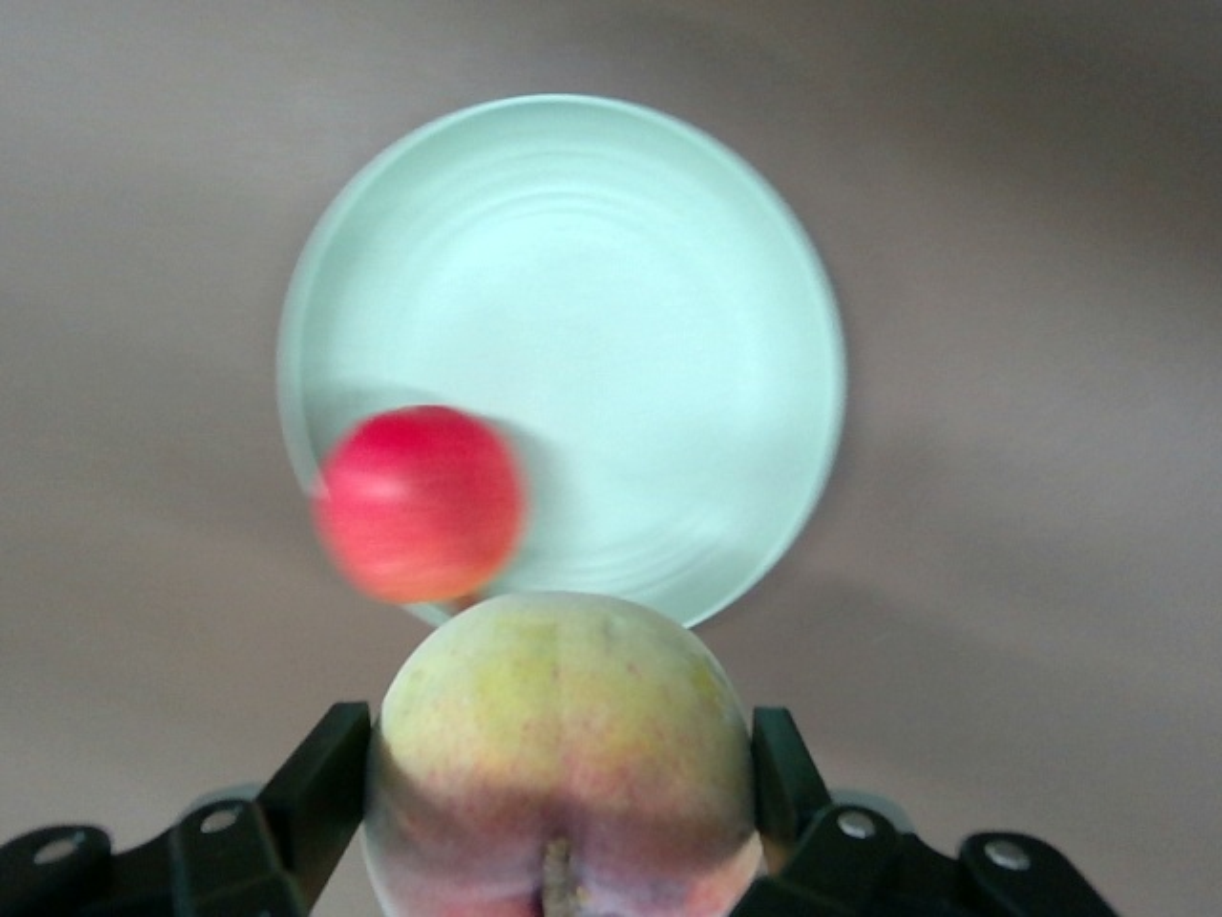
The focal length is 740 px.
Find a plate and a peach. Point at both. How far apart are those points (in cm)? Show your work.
Plate: at (562, 268), depth ~ 31.6 cm
Peach: at (562, 749), depth ~ 12.6 cm
Offset across the image ~ 13.2 cm
Depth offset = 31.6 - 12.6 = 19.0 cm
Total distance = sqrt(offset across the image**2 + depth offset**2) = sqrt(13.2**2 + 19.0**2) = 23.1 cm
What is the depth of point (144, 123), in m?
0.324
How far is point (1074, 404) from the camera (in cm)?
31.4
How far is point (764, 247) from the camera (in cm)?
30.1
